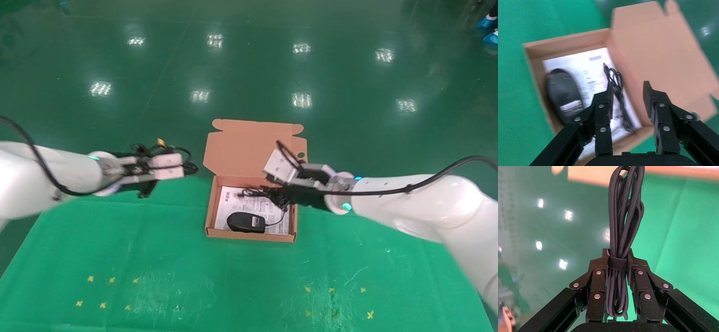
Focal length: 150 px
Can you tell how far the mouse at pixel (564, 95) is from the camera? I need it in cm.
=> ~29.1 centimeters
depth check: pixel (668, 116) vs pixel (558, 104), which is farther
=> pixel (558, 104)
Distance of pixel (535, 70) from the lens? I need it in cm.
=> ~30.8 centimeters
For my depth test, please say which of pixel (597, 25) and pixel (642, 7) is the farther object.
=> pixel (597, 25)
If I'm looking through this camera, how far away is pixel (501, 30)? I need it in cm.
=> ~32.3 centimeters
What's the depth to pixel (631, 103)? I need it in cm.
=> ~34.2 centimeters
